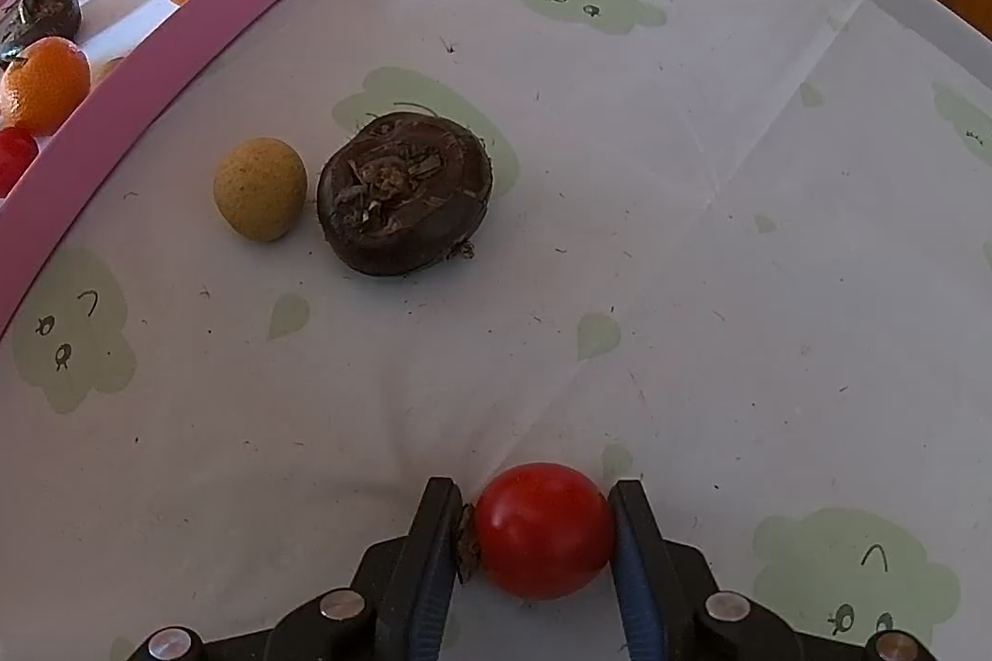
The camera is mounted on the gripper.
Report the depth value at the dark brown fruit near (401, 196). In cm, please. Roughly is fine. 13 cm
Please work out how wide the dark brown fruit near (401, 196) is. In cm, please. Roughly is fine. 4 cm
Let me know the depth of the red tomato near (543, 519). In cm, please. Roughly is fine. 10 cm
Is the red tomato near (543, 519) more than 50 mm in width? no
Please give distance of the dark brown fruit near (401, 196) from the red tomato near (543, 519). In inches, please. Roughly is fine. 3 in
